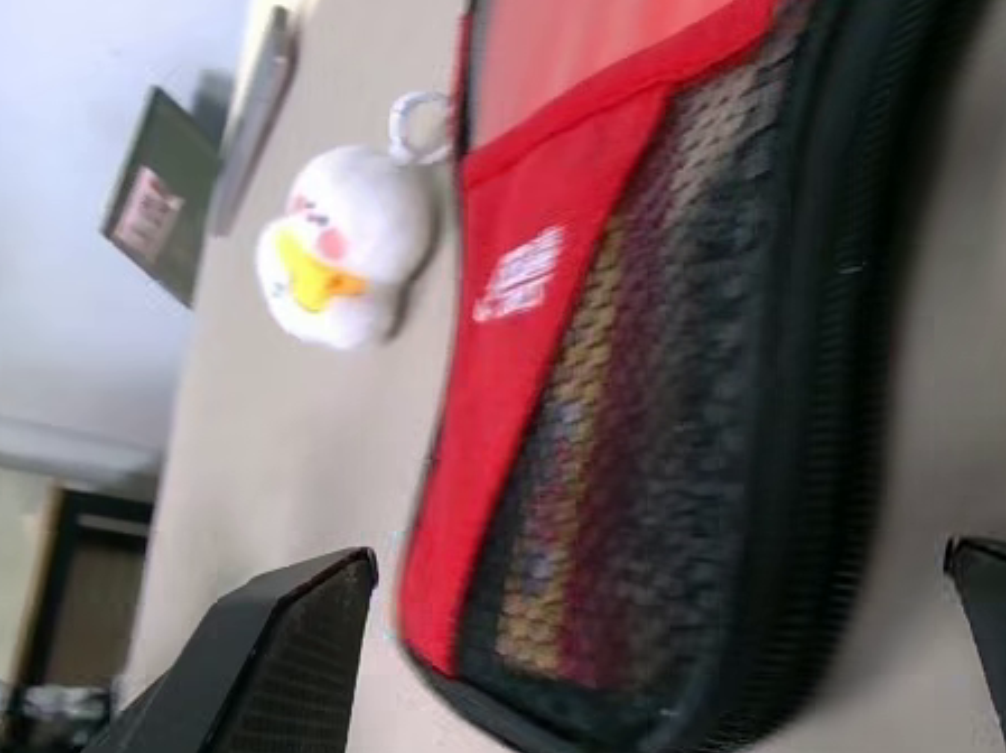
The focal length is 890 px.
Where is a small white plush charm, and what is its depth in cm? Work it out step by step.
Position in the image: (339, 258)
Edges: (303, 339), (407, 96)
Apparent span = √((407 − 303)² + (339 − 96)²) = 264 px
Physical span ≈ 8.9 cm
Depth = focal length × physical span / apparent span = 890 × 8.9 / 264 = 30.0 cm
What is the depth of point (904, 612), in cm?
11.2
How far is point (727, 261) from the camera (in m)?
0.123
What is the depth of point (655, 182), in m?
0.146
